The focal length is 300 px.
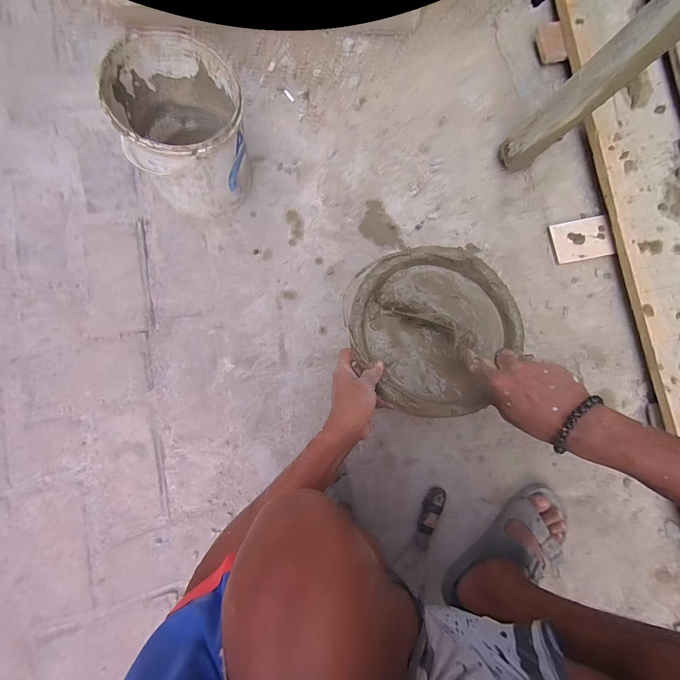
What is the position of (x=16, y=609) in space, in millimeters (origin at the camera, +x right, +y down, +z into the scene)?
(-481, 400, 449)

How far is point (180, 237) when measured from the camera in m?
0.56

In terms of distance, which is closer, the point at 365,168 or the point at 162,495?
the point at 162,495

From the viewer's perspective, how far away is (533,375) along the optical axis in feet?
1.05

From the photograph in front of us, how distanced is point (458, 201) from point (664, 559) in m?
0.74

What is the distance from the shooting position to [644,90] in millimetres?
522

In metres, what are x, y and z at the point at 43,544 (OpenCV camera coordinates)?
(-0.453, 0.313, 0.462)

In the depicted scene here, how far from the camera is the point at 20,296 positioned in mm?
508

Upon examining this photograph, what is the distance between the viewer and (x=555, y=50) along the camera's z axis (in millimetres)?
547

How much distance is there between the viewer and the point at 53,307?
19.90 inches

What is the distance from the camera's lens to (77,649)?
1.478ft

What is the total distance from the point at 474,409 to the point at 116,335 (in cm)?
58.5

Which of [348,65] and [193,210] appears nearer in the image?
[193,210]

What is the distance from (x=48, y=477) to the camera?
1.563ft

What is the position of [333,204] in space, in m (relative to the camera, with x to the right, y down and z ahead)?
(-0.013, -0.280, 0.627)

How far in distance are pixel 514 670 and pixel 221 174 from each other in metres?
0.76

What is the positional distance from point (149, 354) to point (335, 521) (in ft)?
1.54

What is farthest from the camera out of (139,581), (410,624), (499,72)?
(499,72)

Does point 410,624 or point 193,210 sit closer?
point 410,624

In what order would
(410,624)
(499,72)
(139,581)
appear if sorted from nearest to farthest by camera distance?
(410,624), (139,581), (499,72)

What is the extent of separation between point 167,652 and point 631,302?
0.76 m

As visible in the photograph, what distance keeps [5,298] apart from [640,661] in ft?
3.14

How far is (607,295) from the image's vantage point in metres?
0.55
